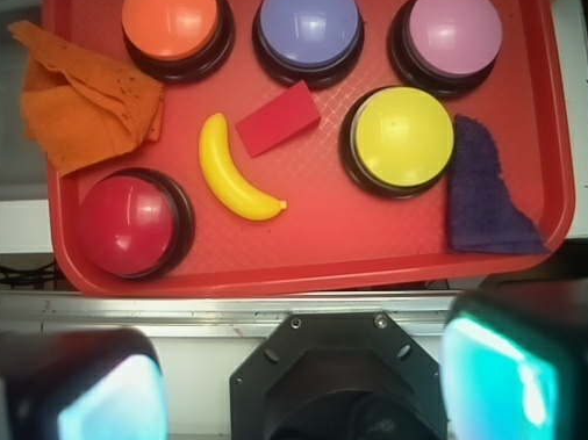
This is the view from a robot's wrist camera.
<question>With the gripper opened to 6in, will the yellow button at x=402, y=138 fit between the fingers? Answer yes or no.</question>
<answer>yes</answer>
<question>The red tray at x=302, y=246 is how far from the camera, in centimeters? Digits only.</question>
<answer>31</answer>
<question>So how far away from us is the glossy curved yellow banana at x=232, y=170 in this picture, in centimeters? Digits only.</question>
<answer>29</answer>
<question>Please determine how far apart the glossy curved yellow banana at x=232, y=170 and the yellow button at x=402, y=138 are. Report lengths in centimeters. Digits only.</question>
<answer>13</answer>
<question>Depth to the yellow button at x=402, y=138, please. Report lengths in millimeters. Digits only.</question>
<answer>279</answer>
